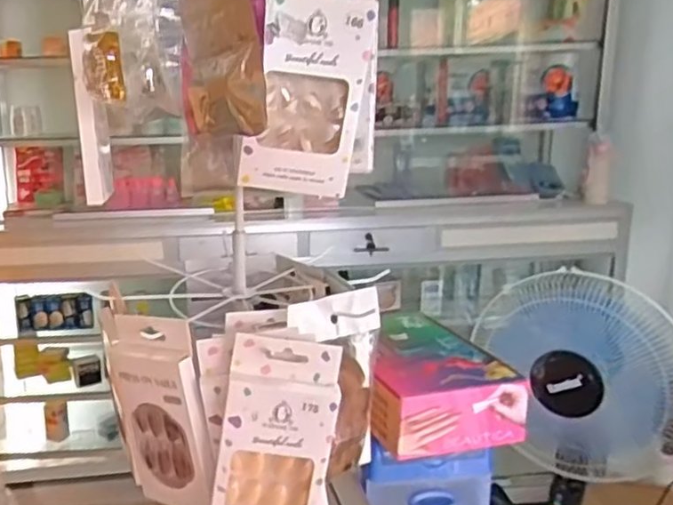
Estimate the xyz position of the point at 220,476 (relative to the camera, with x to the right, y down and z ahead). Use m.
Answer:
(-0.073, 0.141, 0.419)

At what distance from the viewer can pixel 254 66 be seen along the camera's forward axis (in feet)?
1.15

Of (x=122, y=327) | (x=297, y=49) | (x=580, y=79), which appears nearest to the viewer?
(x=297, y=49)

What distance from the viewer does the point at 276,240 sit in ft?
6.07

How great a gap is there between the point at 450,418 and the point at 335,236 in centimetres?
126.8

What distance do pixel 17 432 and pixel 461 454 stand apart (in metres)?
1.93

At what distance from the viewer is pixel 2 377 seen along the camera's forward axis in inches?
78.22

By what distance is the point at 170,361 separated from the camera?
0.42 m

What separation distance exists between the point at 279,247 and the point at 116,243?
0.47 meters

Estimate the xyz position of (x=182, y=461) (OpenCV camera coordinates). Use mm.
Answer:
(-105, 143, 448)

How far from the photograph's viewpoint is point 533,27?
2.61 metres

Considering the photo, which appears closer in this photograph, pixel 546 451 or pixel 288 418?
pixel 288 418

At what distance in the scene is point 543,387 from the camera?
1.43 meters

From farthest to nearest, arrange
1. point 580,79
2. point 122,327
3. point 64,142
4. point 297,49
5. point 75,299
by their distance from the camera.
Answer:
point 580,79 → point 64,142 → point 75,299 → point 122,327 → point 297,49

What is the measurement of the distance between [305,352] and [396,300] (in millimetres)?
1692

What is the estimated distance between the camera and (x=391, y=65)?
2149mm

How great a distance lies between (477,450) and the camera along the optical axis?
69.8 cm

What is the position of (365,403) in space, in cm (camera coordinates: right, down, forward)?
(1.9, 10.8, 49.6)

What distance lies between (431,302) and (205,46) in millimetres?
1847

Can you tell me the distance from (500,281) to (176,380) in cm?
181.2

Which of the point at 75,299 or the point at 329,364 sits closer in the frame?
the point at 329,364

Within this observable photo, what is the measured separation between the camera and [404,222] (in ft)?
6.45

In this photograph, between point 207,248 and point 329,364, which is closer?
point 329,364
